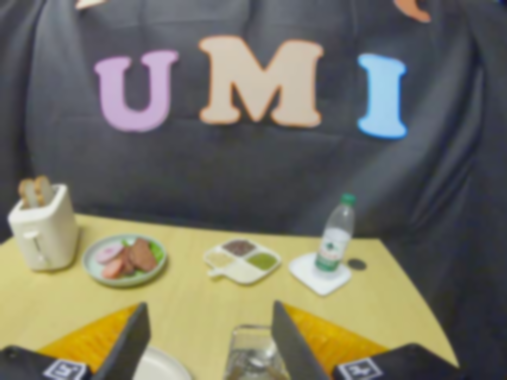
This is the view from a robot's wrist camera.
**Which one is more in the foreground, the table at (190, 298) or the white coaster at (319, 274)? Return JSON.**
{"value": "table"}

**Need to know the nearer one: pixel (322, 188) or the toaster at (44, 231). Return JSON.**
{"value": "toaster at (44, 231)"}

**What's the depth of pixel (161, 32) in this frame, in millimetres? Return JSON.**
{"value_mm": 582}

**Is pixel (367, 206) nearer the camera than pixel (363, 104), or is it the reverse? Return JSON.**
{"value": "pixel (363, 104)"}

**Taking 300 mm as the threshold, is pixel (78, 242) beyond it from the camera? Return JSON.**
{"value": true}

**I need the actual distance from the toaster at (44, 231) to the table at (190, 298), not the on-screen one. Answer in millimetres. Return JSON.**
{"value_mm": 365}

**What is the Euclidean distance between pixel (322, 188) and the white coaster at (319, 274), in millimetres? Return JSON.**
{"value_mm": 299}

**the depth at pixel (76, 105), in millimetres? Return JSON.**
{"value_mm": 662}

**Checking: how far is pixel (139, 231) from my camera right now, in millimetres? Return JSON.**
{"value_mm": 697}

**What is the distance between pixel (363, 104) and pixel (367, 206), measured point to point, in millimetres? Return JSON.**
{"value_mm": 350}

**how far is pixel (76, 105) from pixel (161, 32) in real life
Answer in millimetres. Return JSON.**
{"value_mm": 385}

